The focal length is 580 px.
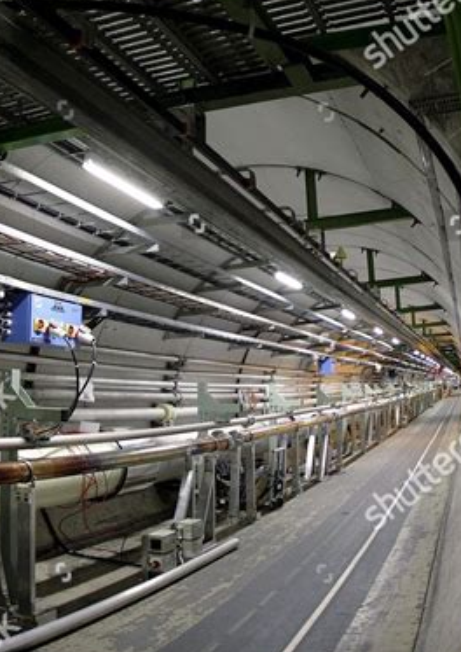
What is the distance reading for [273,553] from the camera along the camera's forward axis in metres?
4.49

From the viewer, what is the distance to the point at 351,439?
11.2m

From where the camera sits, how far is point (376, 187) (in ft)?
18.9

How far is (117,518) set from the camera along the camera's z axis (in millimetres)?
7934

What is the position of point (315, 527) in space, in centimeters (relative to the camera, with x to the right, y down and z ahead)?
(69, 164, 530)

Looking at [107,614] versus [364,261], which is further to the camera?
[364,261]

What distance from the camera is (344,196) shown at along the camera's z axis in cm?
671

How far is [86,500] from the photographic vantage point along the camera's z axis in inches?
258

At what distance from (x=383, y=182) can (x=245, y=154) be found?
1346 mm

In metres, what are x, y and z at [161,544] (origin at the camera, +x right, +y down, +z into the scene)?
(-0.45, 1.34, 3.93)

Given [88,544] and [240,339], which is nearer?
[88,544]

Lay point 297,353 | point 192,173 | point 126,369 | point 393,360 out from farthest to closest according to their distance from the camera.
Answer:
point 393,360 → point 297,353 → point 126,369 → point 192,173

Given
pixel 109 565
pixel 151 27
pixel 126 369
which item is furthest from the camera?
pixel 126 369

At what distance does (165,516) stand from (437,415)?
15.3 m

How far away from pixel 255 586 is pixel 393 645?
3.28 feet

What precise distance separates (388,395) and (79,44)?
14210 millimetres

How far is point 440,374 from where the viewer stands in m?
37.3

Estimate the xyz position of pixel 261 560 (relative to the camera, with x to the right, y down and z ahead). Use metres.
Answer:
(0.19, 1.55, 4.31)

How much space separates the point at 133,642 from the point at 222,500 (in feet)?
14.9

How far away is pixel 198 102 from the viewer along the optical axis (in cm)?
297

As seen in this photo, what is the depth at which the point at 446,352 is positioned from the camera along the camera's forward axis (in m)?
27.6

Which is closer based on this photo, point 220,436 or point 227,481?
point 220,436

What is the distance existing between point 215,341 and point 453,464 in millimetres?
4105
